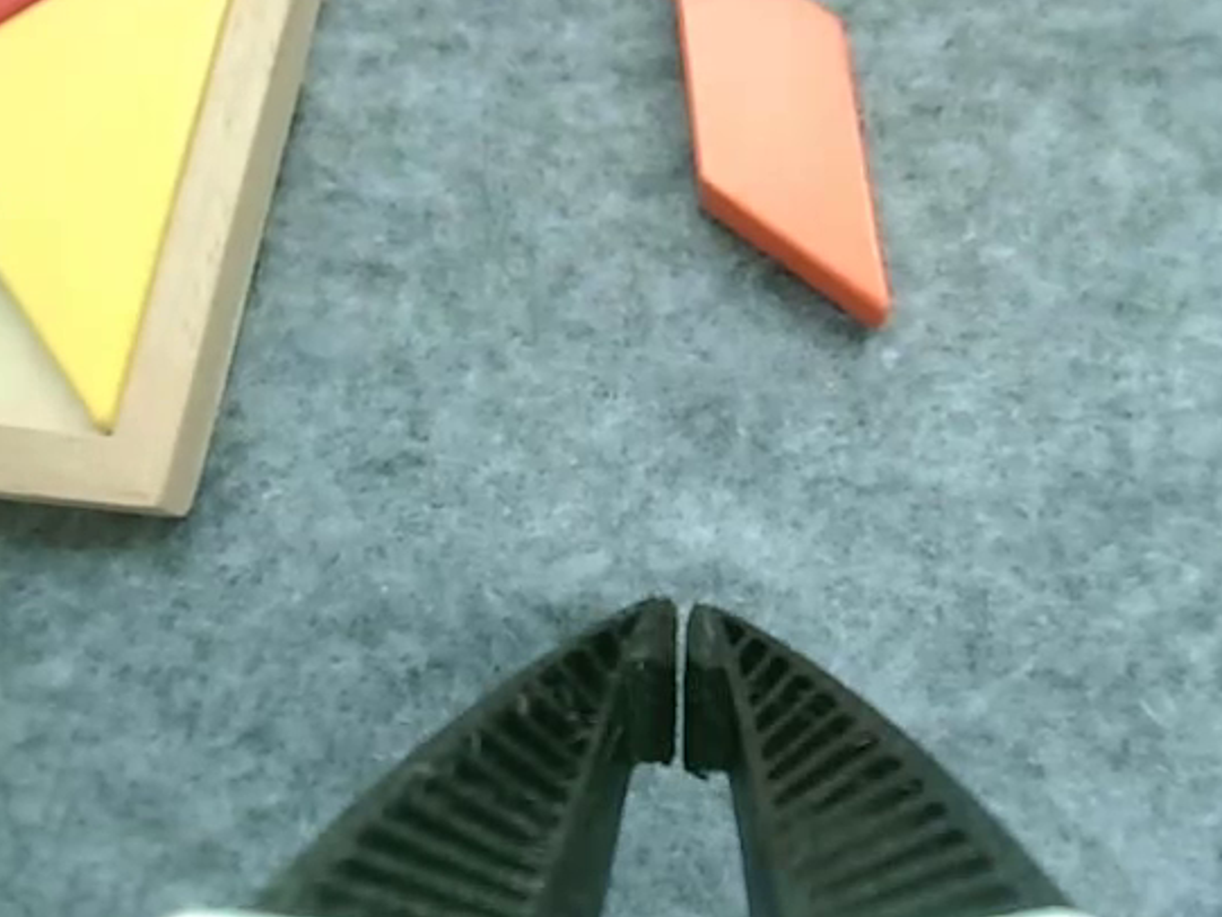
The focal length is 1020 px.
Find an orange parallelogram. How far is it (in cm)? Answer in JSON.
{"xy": [782, 114], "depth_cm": 15.5}
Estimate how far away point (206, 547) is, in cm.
14.9
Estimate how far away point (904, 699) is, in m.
0.14
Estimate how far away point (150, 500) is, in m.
0.14
